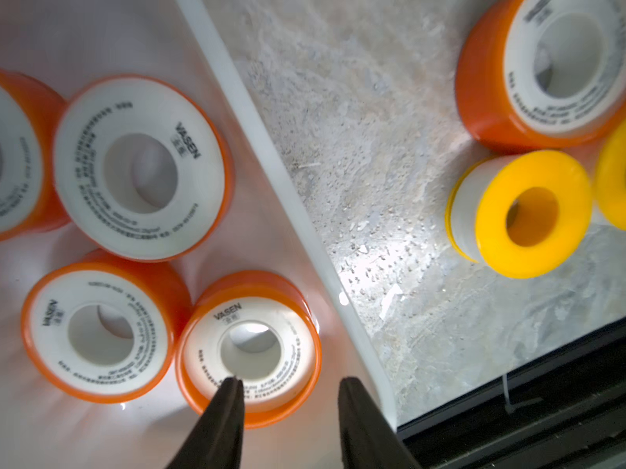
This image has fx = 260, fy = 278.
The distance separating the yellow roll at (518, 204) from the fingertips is 6 inches.
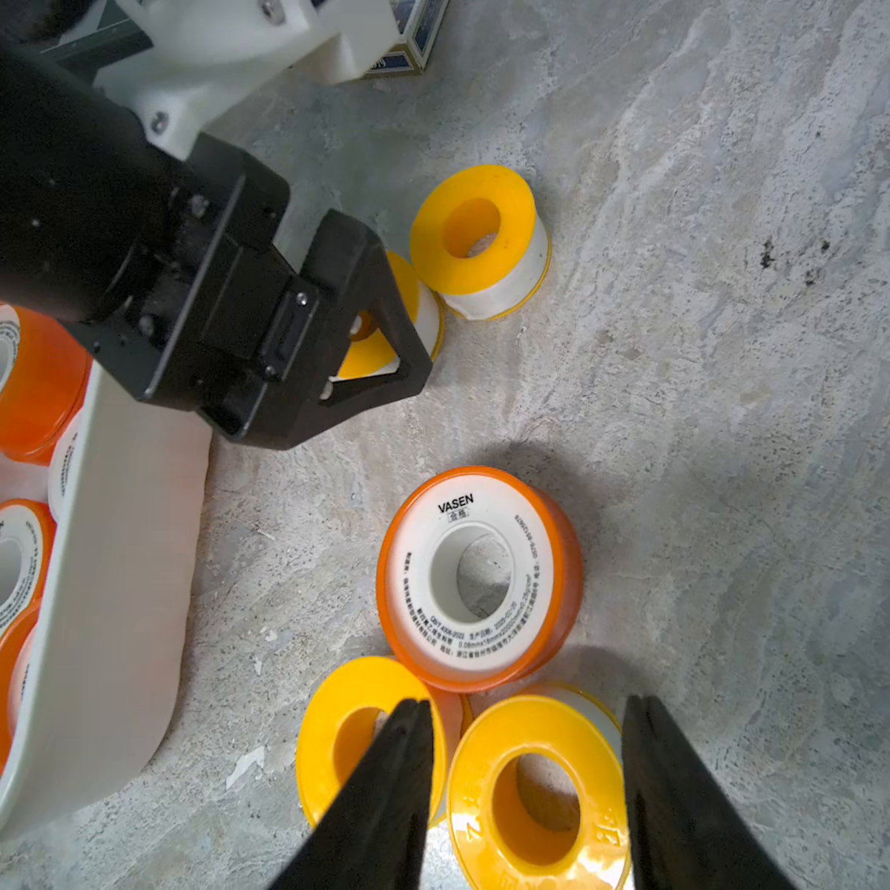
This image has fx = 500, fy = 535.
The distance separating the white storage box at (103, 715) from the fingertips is 7 inches.
